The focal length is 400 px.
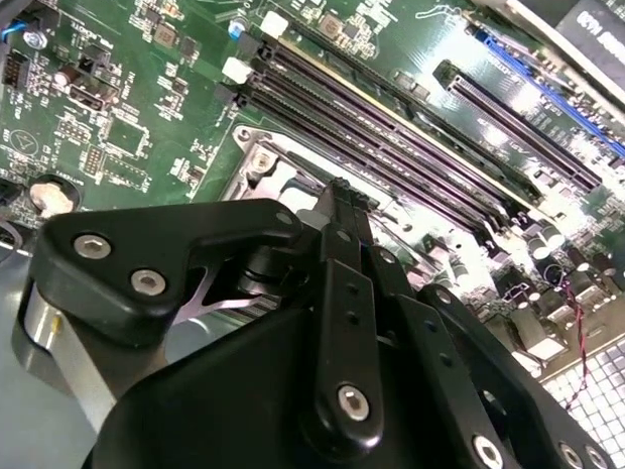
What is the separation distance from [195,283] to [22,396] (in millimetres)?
269

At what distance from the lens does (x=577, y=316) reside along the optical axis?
0.204m

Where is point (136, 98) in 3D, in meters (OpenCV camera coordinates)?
(-0.075, -0.058, 0.169)

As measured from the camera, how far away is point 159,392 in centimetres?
5.8

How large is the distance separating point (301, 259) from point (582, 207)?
166 millimetres

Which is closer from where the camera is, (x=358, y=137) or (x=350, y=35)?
(x=350, y=35)

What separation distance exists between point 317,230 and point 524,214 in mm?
116

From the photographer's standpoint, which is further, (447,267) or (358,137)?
(447,267)

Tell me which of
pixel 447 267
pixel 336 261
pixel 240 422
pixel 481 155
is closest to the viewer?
pixel 240 422

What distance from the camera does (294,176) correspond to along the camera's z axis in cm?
18.5

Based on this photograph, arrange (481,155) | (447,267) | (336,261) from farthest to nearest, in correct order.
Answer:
(447,267) > (481,155) > (336,261)

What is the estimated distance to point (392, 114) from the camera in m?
0.139

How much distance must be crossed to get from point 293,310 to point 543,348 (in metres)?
0.195

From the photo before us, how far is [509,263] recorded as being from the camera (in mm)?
223

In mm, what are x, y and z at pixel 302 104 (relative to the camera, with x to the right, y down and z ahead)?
(-4, -54, 165)

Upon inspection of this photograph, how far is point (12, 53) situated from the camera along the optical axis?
0.156m

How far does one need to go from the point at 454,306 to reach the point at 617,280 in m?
0.159

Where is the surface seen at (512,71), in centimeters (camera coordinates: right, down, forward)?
(8.1, -6.6, 16.1)

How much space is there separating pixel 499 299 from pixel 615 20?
0.178m

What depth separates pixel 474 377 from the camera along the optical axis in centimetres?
9.9

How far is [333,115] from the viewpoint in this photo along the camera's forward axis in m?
0.168

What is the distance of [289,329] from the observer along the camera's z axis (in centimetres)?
8.1

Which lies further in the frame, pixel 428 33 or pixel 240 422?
pixel 428 33
